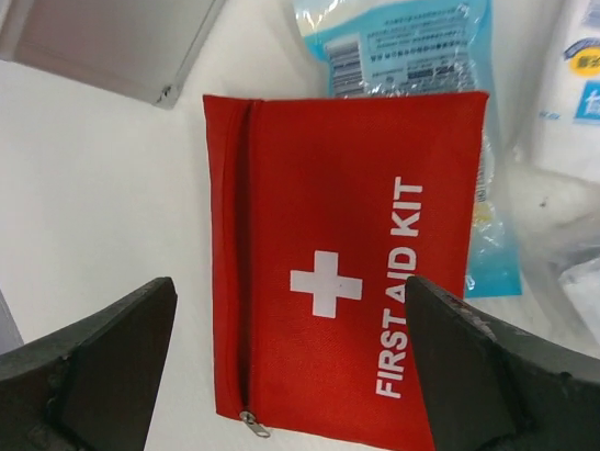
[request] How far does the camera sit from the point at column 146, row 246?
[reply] 27.3 centimeters
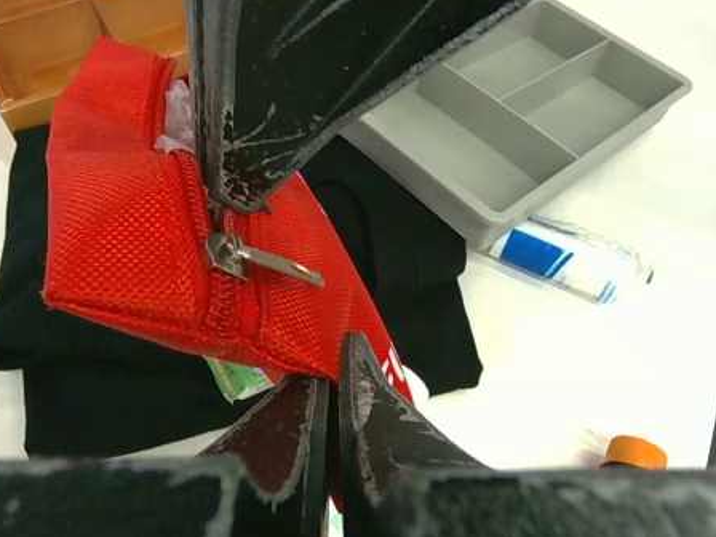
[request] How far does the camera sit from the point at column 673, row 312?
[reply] 39.9 centimeters
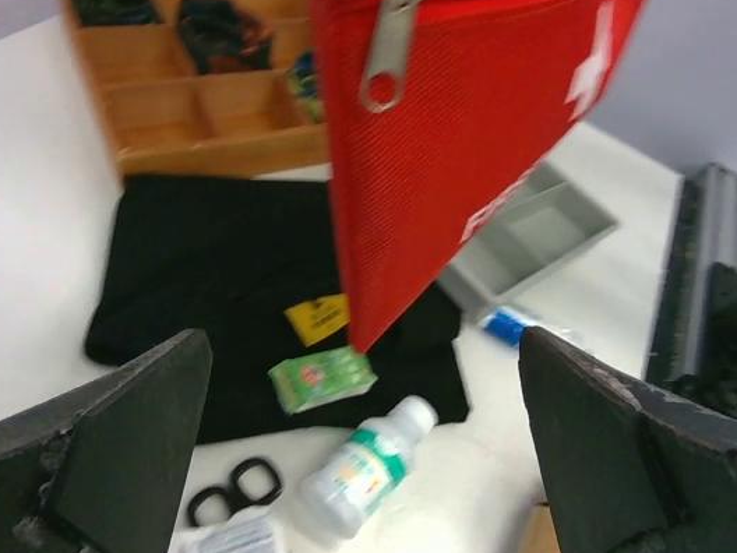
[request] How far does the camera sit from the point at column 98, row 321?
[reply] 36.7 centimeters
